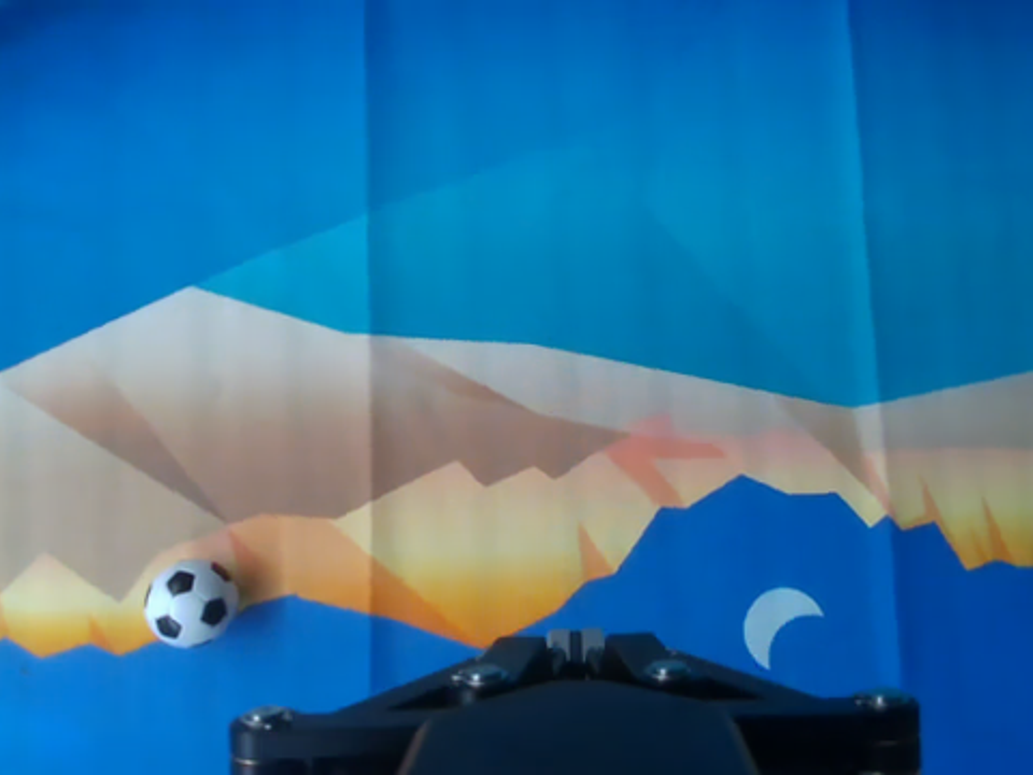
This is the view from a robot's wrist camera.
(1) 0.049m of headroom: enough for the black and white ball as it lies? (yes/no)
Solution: Yes.
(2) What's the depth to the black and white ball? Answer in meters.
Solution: About 0.391m.
